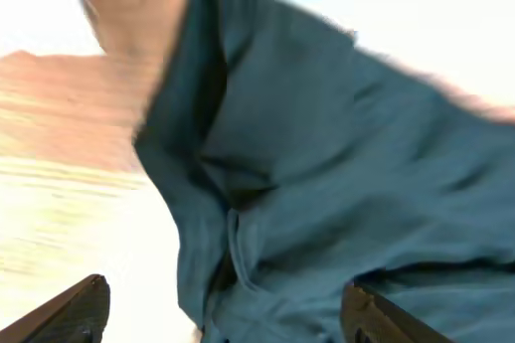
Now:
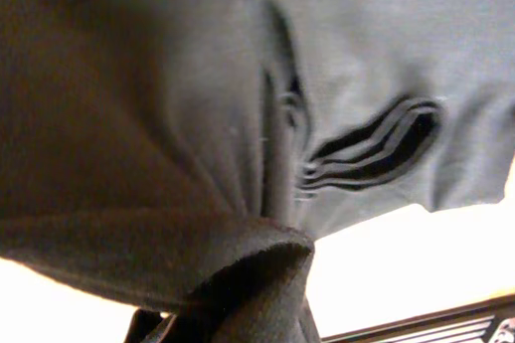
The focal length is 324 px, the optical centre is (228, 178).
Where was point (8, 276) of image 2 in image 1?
[125, 313]
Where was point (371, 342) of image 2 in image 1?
out of view
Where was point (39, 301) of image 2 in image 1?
[133, 340]
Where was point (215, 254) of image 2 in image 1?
moved
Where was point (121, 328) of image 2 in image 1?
out of view
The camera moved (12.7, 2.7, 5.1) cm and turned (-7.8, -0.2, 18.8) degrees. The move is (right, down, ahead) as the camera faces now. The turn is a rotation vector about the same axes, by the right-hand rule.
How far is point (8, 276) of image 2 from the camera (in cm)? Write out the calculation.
Match in image 1: (125, 313)
Lens distortion: small
With the camera's turn undone = (125, 313) rotated by (7.8, 0.2, -18.8) degrees = (171, 288)
Disparity in x = 171 − 8 = 163 px
Pixels from centre = 171 − 228 = -57 px
Depth = (focal length × move right − pixels from centre × move ahead) / disparity = (324 × 12.7 − (-57) × 5.1) / 163 = (4114.8 − (-290.7)) / 163 = 4405.5 / 163 = 27.0 cm
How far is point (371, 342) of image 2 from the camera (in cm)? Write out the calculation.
Match in image 1: out of view, so can't triangulate
Depth by eye ≈ 41.1 cm
